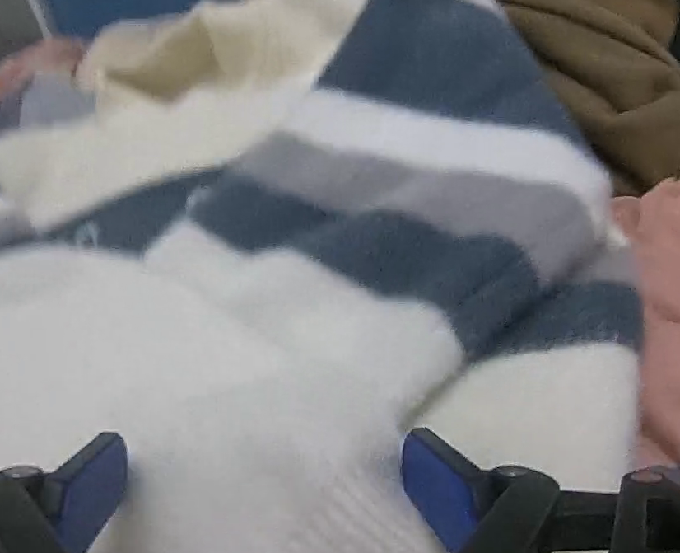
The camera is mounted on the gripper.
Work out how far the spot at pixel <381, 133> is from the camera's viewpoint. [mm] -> 265 mm.
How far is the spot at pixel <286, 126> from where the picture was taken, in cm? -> It's 28.9 cm away.
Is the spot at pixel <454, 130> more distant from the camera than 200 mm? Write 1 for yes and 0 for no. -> 1
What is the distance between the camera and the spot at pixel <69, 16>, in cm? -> The camera is 149.4 cm from the spot at pixel <69, 16>.
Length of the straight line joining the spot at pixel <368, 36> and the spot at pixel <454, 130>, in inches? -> Best guess: 3.2 in.
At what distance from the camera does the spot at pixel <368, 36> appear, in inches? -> I'd say 11.6 in.
